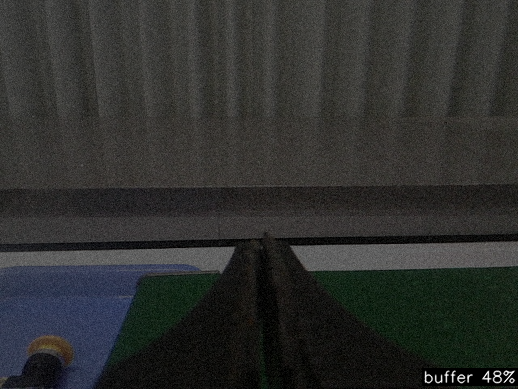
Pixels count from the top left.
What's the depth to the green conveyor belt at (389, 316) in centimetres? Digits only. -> 32.3
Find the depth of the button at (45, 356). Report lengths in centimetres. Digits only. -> 32.9
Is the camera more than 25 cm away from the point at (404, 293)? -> yes
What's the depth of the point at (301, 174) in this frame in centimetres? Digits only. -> 60.2
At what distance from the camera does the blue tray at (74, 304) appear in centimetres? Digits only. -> 44.5
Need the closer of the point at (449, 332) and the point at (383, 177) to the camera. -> point at (449, 332)
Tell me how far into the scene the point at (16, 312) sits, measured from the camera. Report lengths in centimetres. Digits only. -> 43.4
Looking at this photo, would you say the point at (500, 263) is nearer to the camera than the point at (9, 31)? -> yes
